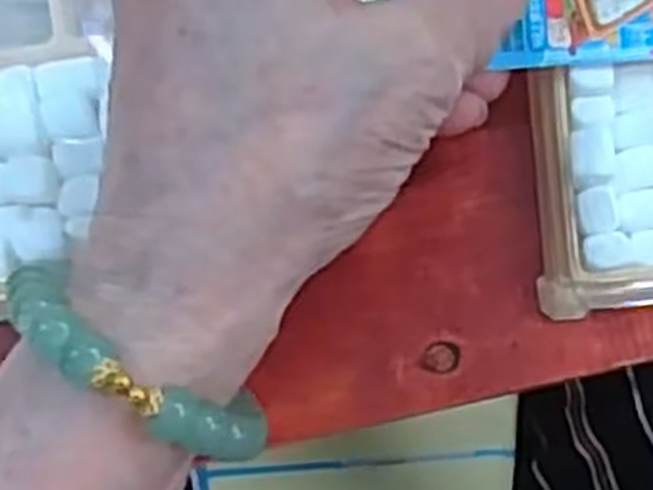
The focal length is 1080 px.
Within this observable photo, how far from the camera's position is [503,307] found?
0.271 m

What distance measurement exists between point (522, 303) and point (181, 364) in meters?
0.104

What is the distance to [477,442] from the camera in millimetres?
451

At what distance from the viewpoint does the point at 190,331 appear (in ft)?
0.656

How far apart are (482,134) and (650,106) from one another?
1.69 inches

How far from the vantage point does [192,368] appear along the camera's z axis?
7.89 inches

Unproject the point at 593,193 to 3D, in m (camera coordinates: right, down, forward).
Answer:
(0.065, -0.013, 0.260)

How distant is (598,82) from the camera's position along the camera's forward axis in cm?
26.7

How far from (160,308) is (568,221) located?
0.365ft

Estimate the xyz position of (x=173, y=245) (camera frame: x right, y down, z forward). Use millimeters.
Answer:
(-27, 1, 201)

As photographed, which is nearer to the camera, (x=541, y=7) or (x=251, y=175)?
(x=251, y=175)

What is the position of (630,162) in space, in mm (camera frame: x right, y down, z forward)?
(76, -21, 266)

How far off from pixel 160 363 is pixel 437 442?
0.849 feet

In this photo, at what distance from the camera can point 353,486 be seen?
15.95 inches

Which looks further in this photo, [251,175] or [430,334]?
[430,334]

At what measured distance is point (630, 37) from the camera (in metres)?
0.266

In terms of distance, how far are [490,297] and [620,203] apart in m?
0.040

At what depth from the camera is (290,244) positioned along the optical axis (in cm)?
20.5

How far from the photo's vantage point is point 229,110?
0.203 metres

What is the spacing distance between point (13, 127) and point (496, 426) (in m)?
0.254
